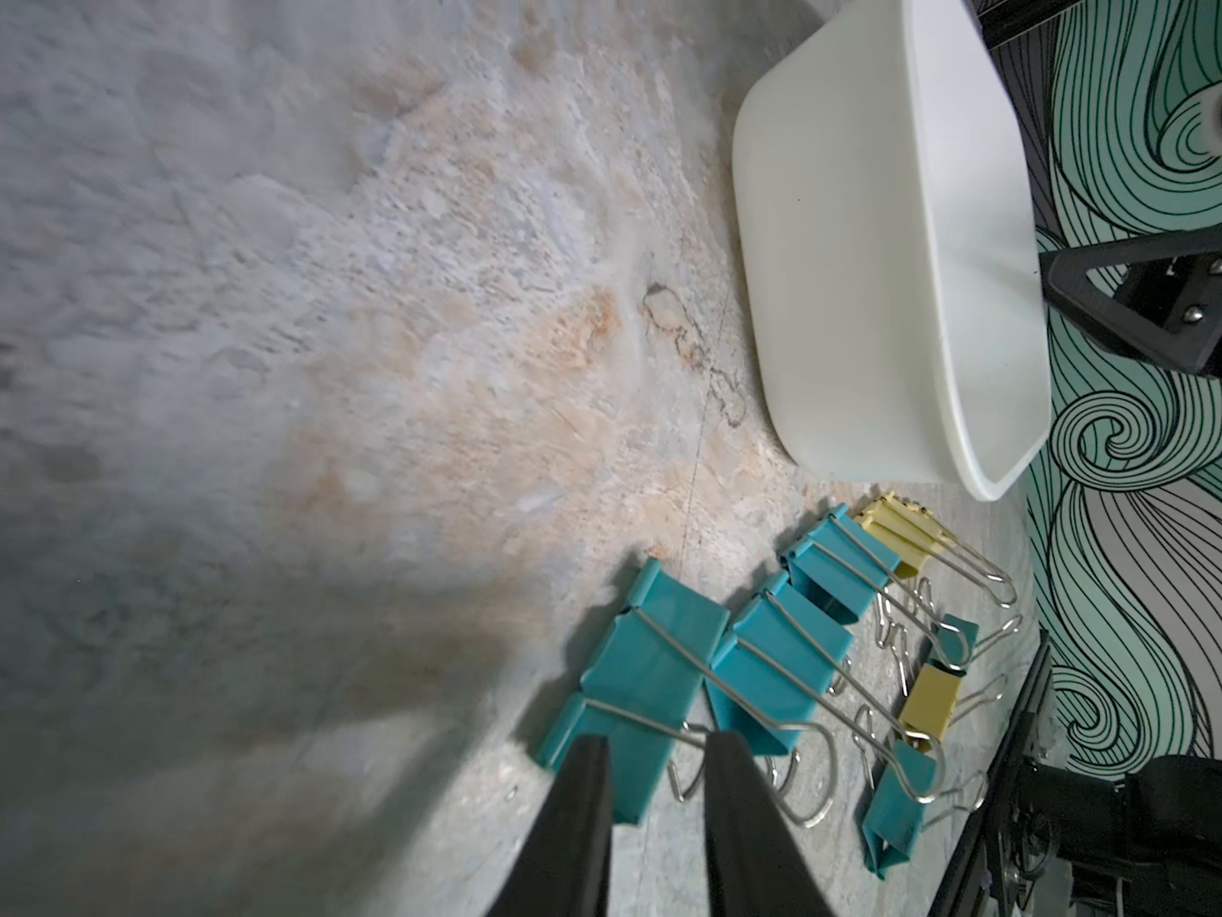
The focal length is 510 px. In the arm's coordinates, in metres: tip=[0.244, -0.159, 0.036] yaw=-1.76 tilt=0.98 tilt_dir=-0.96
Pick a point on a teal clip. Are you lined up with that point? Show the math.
Teal clip: pixel (649, 675)
Where the gripper would land, going straight down: (570, 726)
Offset right in the image ≈ 0.016 m
Offset up in the image ≈ 0.009 m
Image right, in the arm's axes = (cos(yaw), sin(yaw)) = (cos(-1.76), sin(-1.76)) = (-0.188, -0.982)
Image up, in the arm's axes = (-sin(yaw), cos(yaw)) = (0.982, -0.188)
Move = offset right × image right + offset up × image up = 0.016 × (-0.188, -0.982) + 0.009 × (0.982, -0.188) = (0.006, -0.017) m
New position = tip + move = (0.244, -0.159) + (0.006, -0.017) = (0.250, -0.176) m
Distance to move = √(0.006² + (-0.017)²) = 0.018 m
Lined up (within 0.02 m)? 0.018 < 0.02, so yes
